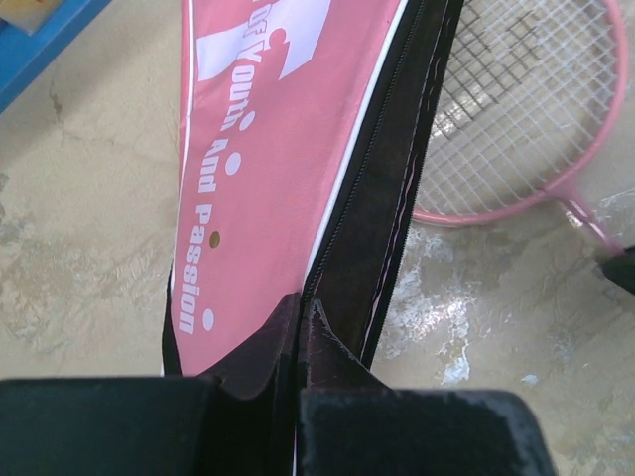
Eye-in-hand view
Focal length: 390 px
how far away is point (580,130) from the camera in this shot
247 mm
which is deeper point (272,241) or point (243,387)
Point (272,241)
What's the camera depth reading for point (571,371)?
250 mm
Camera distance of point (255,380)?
72 mm
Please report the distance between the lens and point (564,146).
248 mm
